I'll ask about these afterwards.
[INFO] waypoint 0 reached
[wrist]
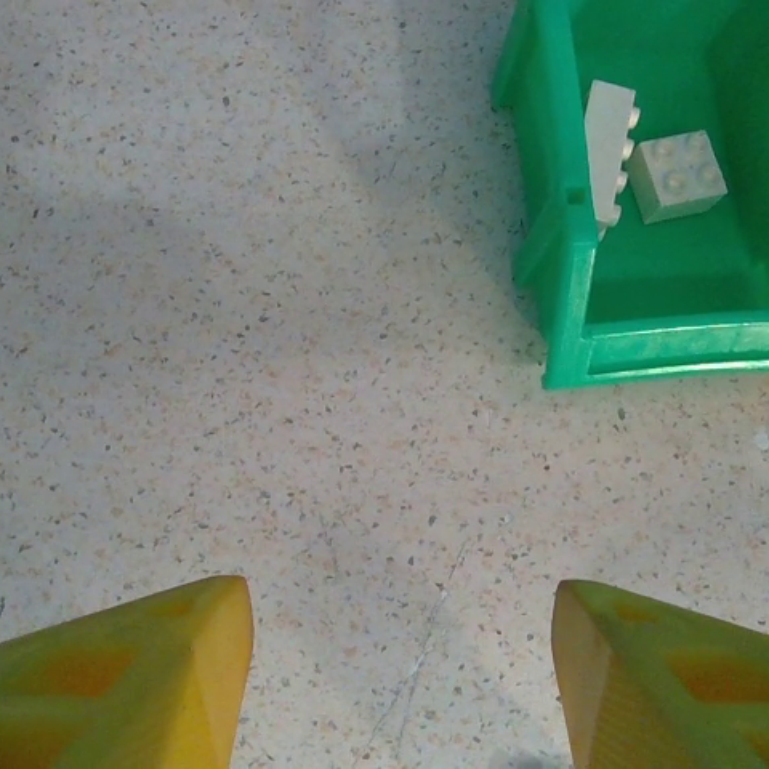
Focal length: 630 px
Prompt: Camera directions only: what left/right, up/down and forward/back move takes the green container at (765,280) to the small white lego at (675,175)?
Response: 1.6 inches to the left / 1.8 inches up / 0.1 inches back

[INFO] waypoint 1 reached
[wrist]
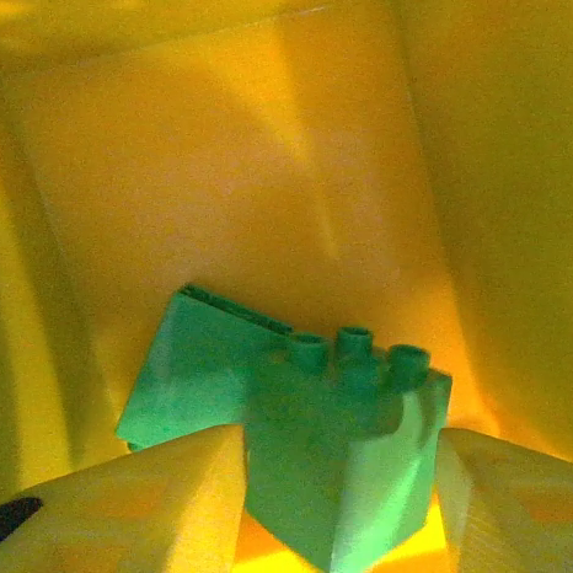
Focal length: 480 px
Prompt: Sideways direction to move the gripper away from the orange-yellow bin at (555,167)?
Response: left

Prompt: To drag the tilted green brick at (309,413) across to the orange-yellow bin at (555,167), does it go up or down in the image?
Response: up

